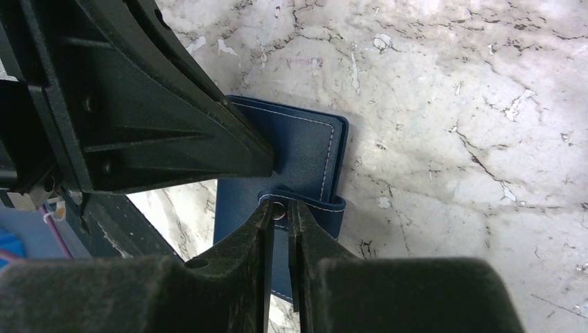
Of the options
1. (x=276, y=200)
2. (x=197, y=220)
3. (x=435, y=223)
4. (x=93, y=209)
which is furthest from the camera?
(x=93, y=209)

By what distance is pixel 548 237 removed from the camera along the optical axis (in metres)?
0.111

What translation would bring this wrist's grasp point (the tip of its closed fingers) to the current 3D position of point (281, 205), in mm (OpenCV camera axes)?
(0, 0, 2)

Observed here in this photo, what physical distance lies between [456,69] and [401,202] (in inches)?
2.39

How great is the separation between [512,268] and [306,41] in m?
0.137

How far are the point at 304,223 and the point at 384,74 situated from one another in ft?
0.249

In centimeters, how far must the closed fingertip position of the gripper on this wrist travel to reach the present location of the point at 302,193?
1.2

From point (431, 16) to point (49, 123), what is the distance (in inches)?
5.81

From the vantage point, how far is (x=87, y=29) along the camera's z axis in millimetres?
96

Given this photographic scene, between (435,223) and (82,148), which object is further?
(435,223)

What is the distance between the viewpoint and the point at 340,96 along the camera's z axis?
0.147m

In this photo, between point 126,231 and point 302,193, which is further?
point 126,231

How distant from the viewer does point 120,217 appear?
0.306 meters

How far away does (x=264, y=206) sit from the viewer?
0.427ft

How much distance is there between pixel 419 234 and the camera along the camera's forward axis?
5.44 inches

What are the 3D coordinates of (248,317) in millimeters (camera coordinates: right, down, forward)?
(-11, 33, 67)

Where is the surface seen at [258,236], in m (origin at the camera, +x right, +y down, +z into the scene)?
(-0.012, 0.022, 0.095)

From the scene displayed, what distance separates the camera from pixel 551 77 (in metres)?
0.103

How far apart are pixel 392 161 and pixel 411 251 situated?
1.73 inches

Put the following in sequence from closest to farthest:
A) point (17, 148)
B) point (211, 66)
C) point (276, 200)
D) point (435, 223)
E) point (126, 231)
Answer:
1. point (17, 148)
2. point (435, 223)
3. point (276, 200)
4. point (211, 66)
5. point (126, 231)

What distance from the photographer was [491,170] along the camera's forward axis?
11.8 cm

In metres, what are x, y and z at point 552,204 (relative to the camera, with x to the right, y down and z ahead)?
(0.094, 0.013, 0.109)

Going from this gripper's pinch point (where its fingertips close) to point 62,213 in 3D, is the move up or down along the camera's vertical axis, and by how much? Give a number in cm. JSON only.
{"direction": "down", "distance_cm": 4.0}

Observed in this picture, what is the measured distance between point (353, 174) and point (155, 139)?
92mm

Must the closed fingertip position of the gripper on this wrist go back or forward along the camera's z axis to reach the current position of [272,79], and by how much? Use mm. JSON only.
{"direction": "forward", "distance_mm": 19}

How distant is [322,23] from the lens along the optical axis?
0.476 feet

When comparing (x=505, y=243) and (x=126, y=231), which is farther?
(x=126, y=231)
